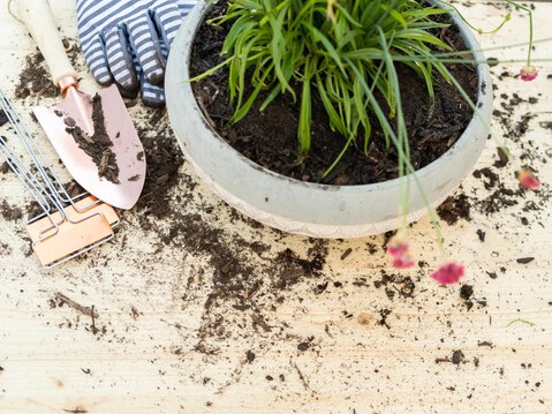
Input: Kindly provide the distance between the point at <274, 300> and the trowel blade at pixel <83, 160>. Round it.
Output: 27 cm
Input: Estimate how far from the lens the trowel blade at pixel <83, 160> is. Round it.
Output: 107 cm
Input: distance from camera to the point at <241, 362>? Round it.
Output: 101 cm
